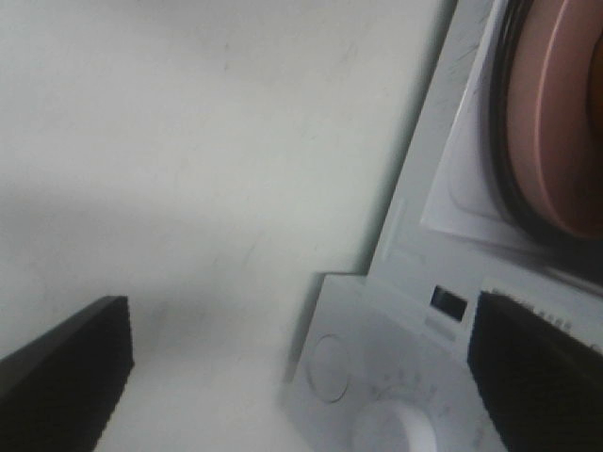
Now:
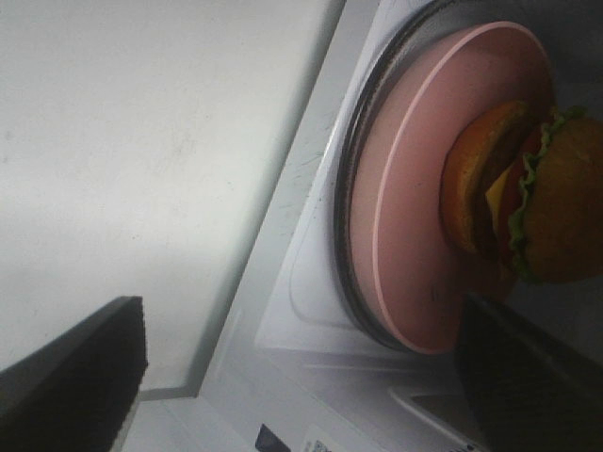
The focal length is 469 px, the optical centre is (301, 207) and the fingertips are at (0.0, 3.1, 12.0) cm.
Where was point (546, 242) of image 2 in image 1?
out of view
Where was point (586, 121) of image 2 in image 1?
out of view
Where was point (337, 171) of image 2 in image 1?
[491, 64]
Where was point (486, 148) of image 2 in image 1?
out of view
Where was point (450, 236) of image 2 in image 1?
[596, 130]
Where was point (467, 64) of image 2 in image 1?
out of view
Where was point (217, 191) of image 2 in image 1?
[375, 96]
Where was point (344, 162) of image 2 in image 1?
[499, 52]
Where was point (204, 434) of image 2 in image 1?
[381, 301]
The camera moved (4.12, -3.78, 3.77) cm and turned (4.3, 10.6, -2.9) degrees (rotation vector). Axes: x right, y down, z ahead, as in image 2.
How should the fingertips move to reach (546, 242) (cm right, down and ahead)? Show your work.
Match in image 1: out of view, so can't triangulate
Depth by eye ≈ 26.8 cm
Right of the camera = (x − centre x) × depth / focal length = (546 − 301) × 26.8 / 469 = 14.0 cm
Down from the camera = (y − centre y) × depth / focal length = (242 − 207) × 26.8 / 469 = 2.0 cm
Offset = (right, down, depth) − fingertips = (14.0, 2.0, 26.8) − (0.0, 3.1, 12.0) = (14.0, -1.1, 14.8) cm
Is that point where the fingertips would close? no
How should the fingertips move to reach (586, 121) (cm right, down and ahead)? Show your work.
Match in image 1: out of view, so can't triangulate
Depth by eye ≈ 27.5 cm
Right of the camera ≈ 16.5 cm
Down from the camera ≈ -5.0 cm
Offset = (right, down, depth) − fingertips = (16.5, -5.0, 27.5) − (0.0, 3.1, 12.0) = (16.5, -8.1, 15.5) cm
Is that point where the fingertips would close? no
